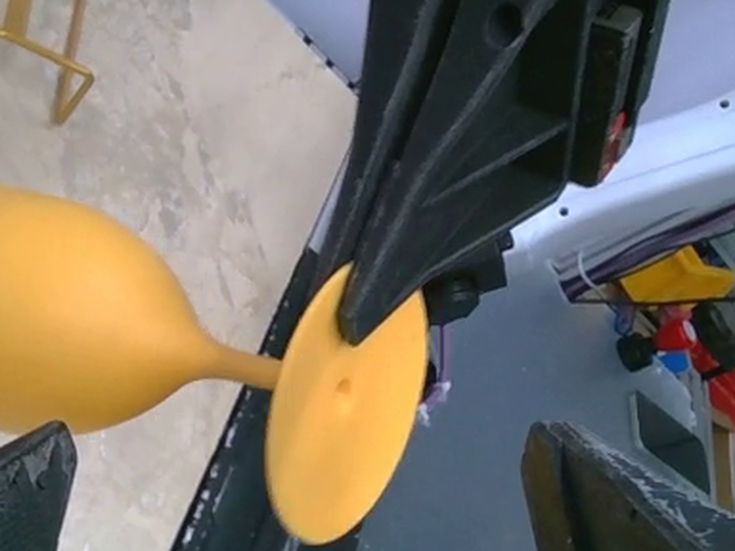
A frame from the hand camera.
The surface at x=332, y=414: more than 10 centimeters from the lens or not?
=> yes
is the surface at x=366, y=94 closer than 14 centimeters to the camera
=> no
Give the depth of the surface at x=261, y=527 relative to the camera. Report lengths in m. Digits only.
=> 0.477
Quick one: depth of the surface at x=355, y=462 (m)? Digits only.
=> 0.211
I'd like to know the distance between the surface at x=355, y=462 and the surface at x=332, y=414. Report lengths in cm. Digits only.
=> 2.0
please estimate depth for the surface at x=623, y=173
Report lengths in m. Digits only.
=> 0.494
